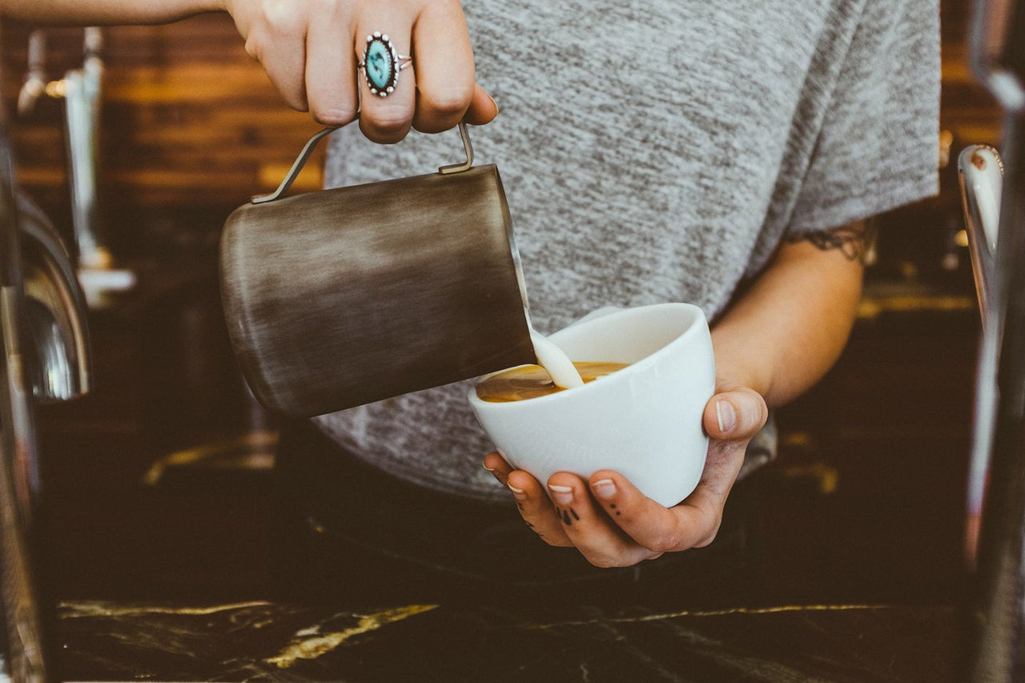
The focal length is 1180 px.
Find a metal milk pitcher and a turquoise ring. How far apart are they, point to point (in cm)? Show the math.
Metal milk pitcher: pixel (374, 287), depth ≈ 44.8 cm
Turquoise ring: pixel (383, 64), depth ≈ 45.3 cm
Gap in the image plane ≈ 8.6 cm
Depth gap = 45.3 − 44.8 = 0.5 cm
Straight-line distance = √(gap in the image plane² + depth gap²) = √(8.6² + 0.5²) = 8.6 cm
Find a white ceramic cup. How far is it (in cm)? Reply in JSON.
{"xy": [619, 404], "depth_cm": 46.1}
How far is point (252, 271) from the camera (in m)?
0.444
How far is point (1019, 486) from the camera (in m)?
0.327
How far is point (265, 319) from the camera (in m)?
0.443
